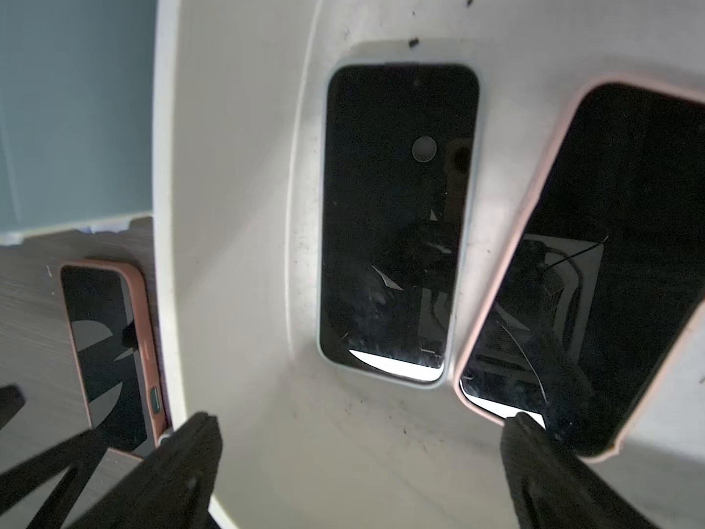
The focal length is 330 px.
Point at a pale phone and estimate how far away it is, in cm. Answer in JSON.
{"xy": [397, 217], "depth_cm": 16.3}
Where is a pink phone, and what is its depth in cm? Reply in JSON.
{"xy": [626, 258], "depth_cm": 13.7}
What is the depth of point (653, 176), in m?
0.128
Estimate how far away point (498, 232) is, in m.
0.155
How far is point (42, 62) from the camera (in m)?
0.099
